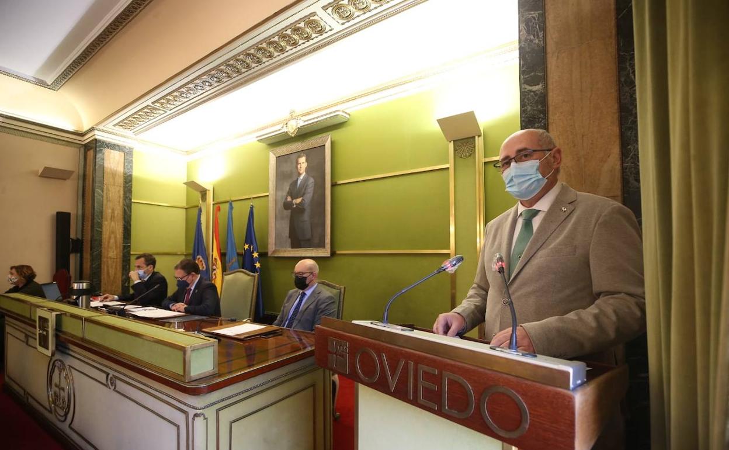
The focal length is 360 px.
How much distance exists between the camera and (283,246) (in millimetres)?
4965

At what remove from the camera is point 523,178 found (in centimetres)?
125

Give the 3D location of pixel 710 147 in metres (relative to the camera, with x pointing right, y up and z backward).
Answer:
(0.63, 0.14, -0.65)

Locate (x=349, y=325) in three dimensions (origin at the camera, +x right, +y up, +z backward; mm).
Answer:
(-45, -302, -1079)

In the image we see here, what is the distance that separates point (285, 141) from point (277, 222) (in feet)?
3.85

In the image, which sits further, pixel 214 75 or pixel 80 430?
pixel 214 75

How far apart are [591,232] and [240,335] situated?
76.6 inches

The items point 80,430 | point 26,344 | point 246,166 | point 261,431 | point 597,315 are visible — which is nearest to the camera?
point 597,315

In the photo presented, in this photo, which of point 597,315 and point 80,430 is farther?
point 80,430

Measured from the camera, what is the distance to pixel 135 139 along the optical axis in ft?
19.9

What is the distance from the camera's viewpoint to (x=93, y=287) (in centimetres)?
539

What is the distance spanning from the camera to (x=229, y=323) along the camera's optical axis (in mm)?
2703

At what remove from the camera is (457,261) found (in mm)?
1082

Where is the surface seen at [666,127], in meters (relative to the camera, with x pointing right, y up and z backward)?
(0.69, 0.23, -0.82)

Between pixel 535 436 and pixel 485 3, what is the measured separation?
3364 millimetres

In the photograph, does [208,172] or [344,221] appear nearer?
[344,221]

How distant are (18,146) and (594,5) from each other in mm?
7194

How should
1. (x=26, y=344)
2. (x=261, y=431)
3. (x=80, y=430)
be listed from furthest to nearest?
1. (x=26, y=344)
2. (x=80, y=430)
3. (x=261, y=431)

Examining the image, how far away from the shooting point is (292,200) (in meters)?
4.88

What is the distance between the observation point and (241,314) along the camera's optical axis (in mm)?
3832

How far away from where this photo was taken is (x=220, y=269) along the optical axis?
5.64m

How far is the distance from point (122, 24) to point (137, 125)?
216 centimetres

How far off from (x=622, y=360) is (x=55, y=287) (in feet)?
16.2
